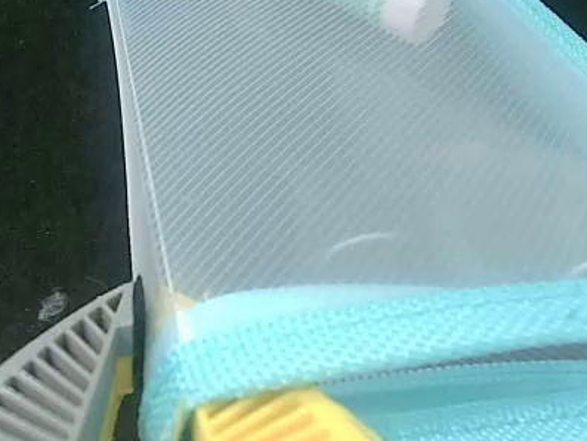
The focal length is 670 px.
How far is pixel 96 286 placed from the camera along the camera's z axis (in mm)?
244

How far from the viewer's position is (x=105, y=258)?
246 mm

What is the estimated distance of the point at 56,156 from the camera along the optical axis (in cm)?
24.4

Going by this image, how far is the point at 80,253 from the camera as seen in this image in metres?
0.245

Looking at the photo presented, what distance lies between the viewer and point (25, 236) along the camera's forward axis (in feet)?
0.792

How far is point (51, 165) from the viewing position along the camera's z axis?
0.799 ft
